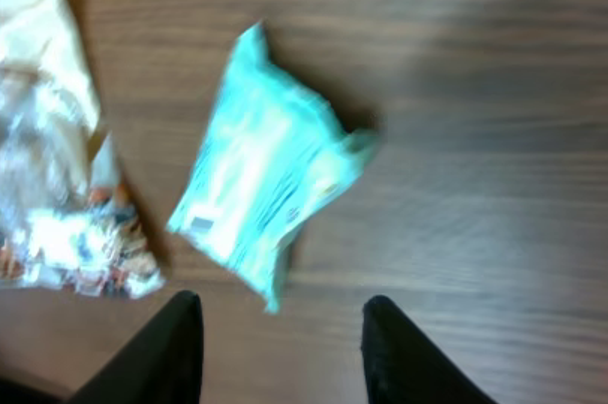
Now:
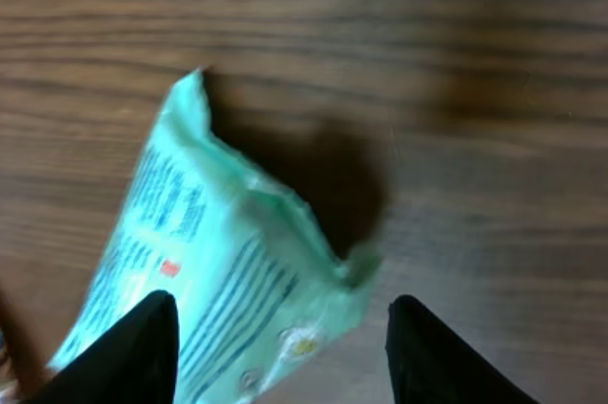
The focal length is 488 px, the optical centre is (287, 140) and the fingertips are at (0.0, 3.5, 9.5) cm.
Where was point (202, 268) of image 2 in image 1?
[262, 150]
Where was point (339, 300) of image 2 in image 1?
[345, 160]
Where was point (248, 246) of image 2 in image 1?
[287, 128]
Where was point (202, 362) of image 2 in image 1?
[266, 209]
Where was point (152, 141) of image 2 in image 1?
[227, 72]
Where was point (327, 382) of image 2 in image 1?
[350, 232]
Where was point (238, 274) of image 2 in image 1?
[282, 147]
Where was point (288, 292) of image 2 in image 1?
[313, 158]
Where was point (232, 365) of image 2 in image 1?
[282, 208]
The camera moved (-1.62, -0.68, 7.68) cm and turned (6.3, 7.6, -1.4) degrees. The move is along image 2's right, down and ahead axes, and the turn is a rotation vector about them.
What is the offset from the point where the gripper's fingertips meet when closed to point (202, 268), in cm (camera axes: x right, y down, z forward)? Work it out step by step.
Same point in image 1: (262, 150)
Lens distortion: small
With the camera's turn undone = (262, 150) rotated by (-6.3, -7.6, 1.4) degrees = (195, 203)
Disparity in y = 203 - 268 = -65 px
Pixels from centre = 203 - 140 = 63 px
Depth = (focal length * move down - pixels from centre * move ahead) / disparity = (488 * (-0.68) - 63 * 7.68) / (-65) = (-331.84 - 483.84) / (-65) = -815.68 / (-65) = 12.5 cm
Right of the camera = (x - centre x) * depth / focal length = (202 - 287) * 12.5 / 488 = -2.2 cm
Down from the camera = (y - centre y) * depth / focal length = (268 - 140) * 12.5 / 488 = 3.3 cm
Offset = (right, down, depth) - fingertips = (-2.2, 3.3, 12.5) - (0.0, 3.5, 9.5) = (-2.2, -0.2, 3.0) cm
Between the fingers? no
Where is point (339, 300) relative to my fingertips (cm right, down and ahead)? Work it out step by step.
Same point in image 1: (345, 160)
Lens distortion: small
With the camera's turn undone = (345, 160) rotated by (-6.3, -7.6, 1.4) degrees = (279, 215)
Disparity in y = 215 - 300 = -85 px
Pixels from centre = 215 - 140 = 75 px
Depth = (focal length * move down - pixels from centre * move ahead) / disparity = (488 * (-0.68) - 75 * 7.68) / (-85) = (-331.84 - 576) / (-85) = -907.84 / (-85) = 10.7 cm
Right of the camera = (x - centre x) * depth / focal length = (339 - 287) * 10.7 / 488 = 1.1 cm
Down from the camera = (y - centre y) * depth / focal length = (300 - 140) * 10.7 / 488 = 3.5 cm
Offset = (right, down, depth) - fingertips = (1.1, 3.5, 10.7) - (0.0, 3.5, 9.5) = (1.1, 0.0, 1.2) cm
Between the fingers? maybe
